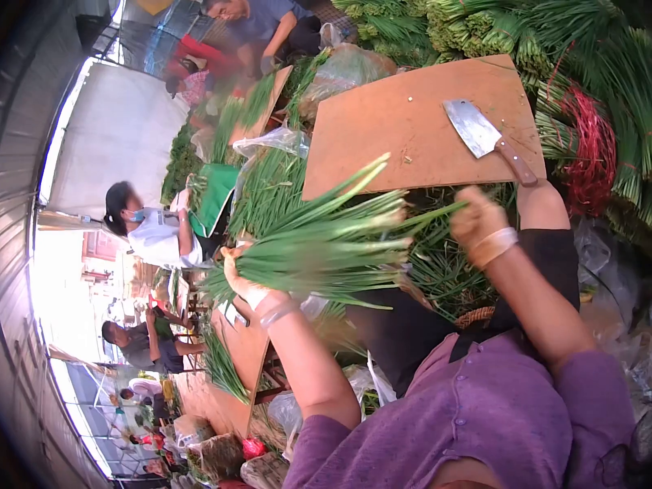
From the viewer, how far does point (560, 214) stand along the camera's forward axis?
1.005 ft

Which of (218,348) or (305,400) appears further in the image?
(218,348)

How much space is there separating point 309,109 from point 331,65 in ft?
0.807

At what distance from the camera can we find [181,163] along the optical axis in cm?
251.4

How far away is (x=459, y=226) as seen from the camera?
0.330 m

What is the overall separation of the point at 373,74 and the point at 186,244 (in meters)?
1.215

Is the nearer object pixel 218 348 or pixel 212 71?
pixel 218 348

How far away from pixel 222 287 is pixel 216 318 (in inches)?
28.29

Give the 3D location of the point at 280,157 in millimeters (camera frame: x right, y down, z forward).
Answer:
(-198, -369, 1020)

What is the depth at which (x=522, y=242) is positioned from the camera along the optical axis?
1.361 feet

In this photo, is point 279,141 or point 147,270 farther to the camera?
point 147,270

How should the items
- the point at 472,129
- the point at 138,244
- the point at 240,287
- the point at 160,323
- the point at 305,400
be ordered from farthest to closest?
1. the point at 160,323
2. the point at 138,244
3. the point at 472,129
4. the point at 240,287
5. the point at 305,400

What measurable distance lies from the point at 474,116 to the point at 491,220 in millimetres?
316

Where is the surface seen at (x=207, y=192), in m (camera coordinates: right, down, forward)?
(-0.644, -0.274, 1.226)

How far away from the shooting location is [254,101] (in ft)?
3.866

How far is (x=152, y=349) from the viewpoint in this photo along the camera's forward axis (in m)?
1.449

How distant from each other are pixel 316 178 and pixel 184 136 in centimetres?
279.0

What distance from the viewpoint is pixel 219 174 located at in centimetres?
126.5

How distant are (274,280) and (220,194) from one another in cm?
107.1

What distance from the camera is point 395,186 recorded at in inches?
22.38

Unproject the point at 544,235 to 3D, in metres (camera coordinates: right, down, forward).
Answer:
(0.423, -0.014, 0.350)

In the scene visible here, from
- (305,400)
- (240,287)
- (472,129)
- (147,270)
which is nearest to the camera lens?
(305,400)

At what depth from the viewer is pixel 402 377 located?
0.468m
